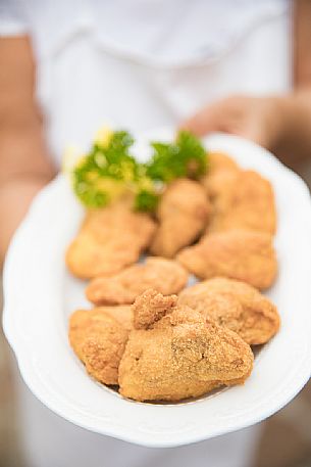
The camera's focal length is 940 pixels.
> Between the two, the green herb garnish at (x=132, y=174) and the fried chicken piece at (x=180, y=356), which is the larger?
The green herb garnish.
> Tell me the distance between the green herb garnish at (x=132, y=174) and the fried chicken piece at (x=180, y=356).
0.228 m.
